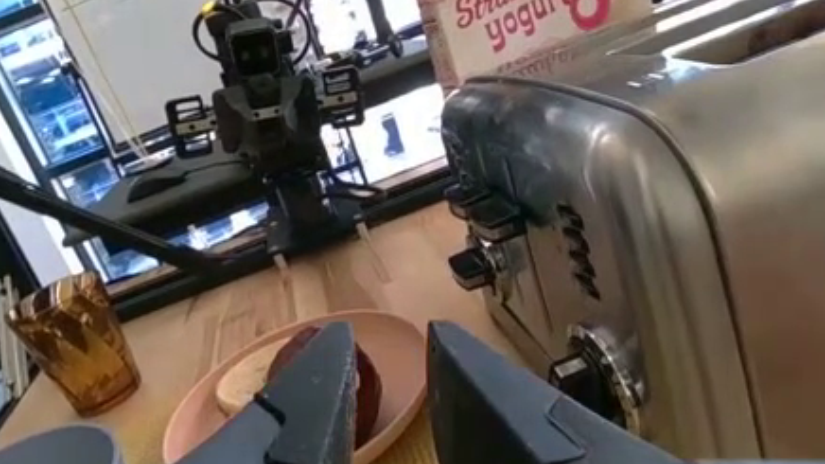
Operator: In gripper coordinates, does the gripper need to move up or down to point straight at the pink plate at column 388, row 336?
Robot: down
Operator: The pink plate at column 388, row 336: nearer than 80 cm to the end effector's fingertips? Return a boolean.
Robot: true
